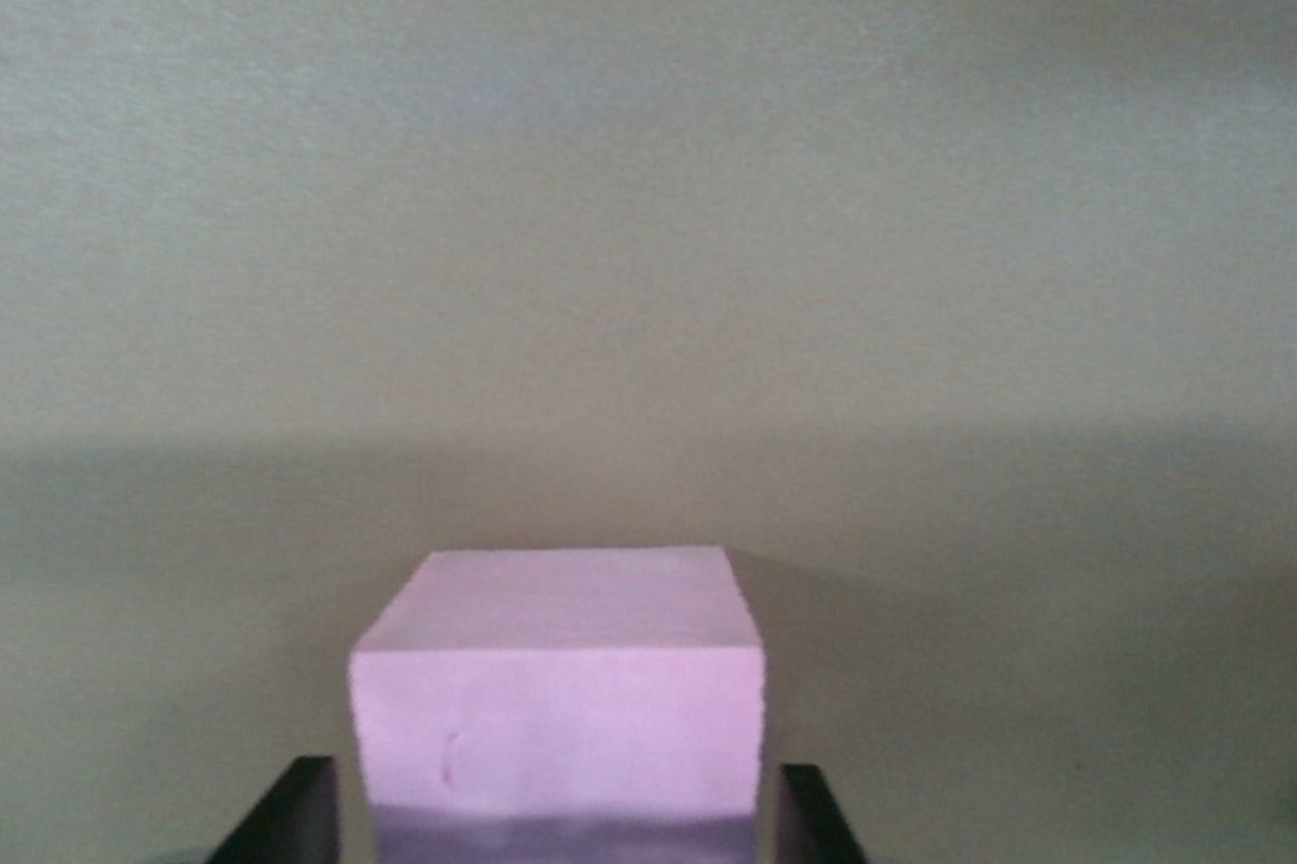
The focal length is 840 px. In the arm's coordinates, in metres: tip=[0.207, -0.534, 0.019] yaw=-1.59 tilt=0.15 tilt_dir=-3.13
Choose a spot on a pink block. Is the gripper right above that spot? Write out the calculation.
Pink block: at (557, 715)
Where the gripper would land: (558, 813)
Error right in the picture: about 0.003 m
Error up in the picture: about 0.038 m
Picture right, in the arm's axes = (cos(yaw), sin(yaw)) = (cos(-1.59), sin(-1.59)) = (-0.019, -1.000)
Picture up, in the arm's axes = (-sin(yaw), cos(yaw)) = (1.000, -0.019)
Move = error right * picture right + error up * picture up = 0.003 * (-0.019, -1.000) + 0.038 * (1.000, -0.019) = (0.038, -0.004) m
New position = tip + move = (0.207, -0.534) + (0.038, -0.004) = (0.245, -0.538) m
Length of the move = sqrt(0.038^2 + (-0.004)^2) = 0.038 m
Lined up (within 0.02 m)? 0.038 >= 0.02, so no
